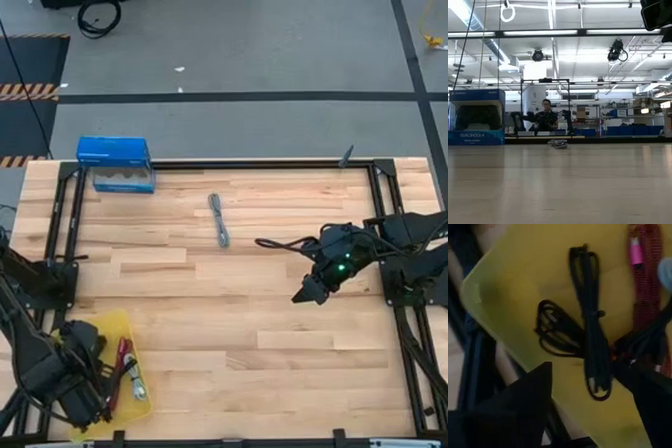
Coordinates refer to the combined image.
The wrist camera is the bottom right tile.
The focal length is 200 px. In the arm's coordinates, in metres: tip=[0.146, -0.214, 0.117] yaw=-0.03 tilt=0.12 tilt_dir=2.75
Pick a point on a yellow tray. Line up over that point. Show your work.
Yellow tray: pixel (500, 293)
Going straight down, the gripper lands at: (596, 327)
Error right in the picture ≈ -0.112 m
Error up in the picture ≈ 0.032 m
Picture right, in the arm's axes = (cos(yaw), sin(yaw)) = (cos(-0.03), sin(-0.03)) = (1.000, -0.030)
Picture up, in the arm's axes = (-sin(yaw), cos(yaw)) = (0.030, 1.000)
Move = error right · picture right + error up · picture up = -0.112 · (1.000, -0.030) + 0.032 · (0.030, 1.000) = (-0.111, 0.035) m
Goal = tip + move = (0.146, -0.214) + (-0.111, 0.035) = (0.035, -0.179) m
Length of the move = √((-0.111)² + 0.035²) = 0.116 m
Already lined up (within 0.02 m)? 0.116 ≥ 0.02, so no
